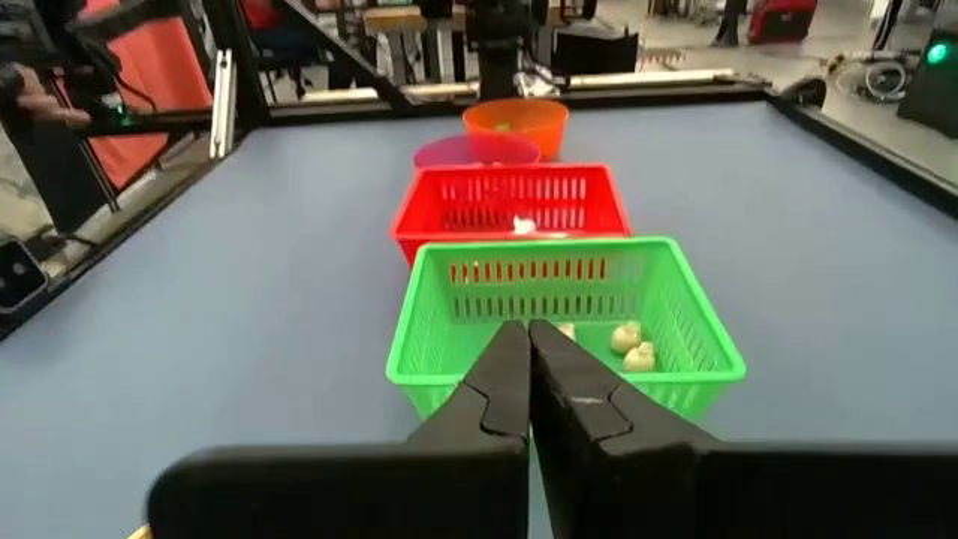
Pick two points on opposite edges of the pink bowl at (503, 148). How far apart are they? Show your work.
Real size ≈ 11.6 cm
Edges: (414, 152), (536, 147)
Size in pixels = √((536 - 414)² + (152 - 147)²) = 122 px
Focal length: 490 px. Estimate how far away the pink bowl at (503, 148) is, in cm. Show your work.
Depth = focal length × real size / size in pixels = 490 × 11.6 / 122 = 46.6 cm
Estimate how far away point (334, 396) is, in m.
0.272
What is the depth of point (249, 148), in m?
0.630
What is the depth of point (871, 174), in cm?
45.9
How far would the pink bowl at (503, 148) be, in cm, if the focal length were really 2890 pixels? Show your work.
Depth = focal length × real size / size in pixels = 2890 × 11.6 / 122 = 274.8 cm
